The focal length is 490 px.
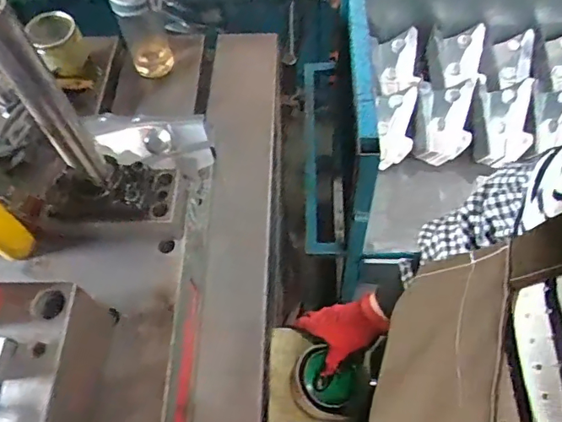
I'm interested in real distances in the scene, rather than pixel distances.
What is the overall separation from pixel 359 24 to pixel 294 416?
751 mm

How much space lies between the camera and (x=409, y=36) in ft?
4.491

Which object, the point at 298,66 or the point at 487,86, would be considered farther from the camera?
the point at 298,66

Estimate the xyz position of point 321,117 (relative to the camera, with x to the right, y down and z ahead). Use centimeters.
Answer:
(14.4, -33.4, 176.8)

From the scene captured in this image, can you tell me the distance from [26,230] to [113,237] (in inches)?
3.77

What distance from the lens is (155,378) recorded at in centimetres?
51.0

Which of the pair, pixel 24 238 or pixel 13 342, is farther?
pixel 24 238

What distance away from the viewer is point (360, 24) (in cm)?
99.7

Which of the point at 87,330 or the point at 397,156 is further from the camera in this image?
the point at 397,156

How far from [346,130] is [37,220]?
54.98 inches

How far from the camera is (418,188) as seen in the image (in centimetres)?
126.1

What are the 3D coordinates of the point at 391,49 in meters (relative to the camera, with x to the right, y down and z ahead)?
(0.307, -0.450, 1.376)

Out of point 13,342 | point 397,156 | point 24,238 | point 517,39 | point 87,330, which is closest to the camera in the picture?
point 13,342

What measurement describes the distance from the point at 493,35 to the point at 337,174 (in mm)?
760

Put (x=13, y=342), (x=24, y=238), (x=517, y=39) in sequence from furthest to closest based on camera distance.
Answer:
(x=517, y=39) > (x=24, y=238) > (x=13, y=342)

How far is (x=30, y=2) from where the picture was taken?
1873 mm

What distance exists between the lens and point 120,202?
1.693 feet

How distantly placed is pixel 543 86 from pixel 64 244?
48.27 inches

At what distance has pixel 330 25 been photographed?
140.1 centimetres

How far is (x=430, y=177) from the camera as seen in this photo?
126.5 centimetres

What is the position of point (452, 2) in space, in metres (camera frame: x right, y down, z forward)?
(0.455, -0.553, 1.307)

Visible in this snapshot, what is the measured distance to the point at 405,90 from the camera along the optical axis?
51.34 inches

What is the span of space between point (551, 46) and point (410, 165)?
534 millimetres
